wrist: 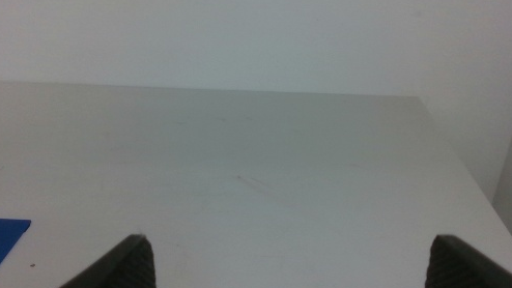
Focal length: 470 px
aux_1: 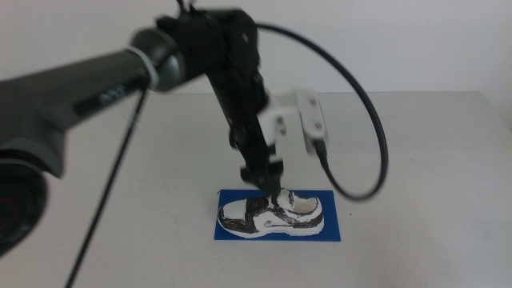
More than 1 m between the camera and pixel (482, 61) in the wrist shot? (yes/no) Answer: No
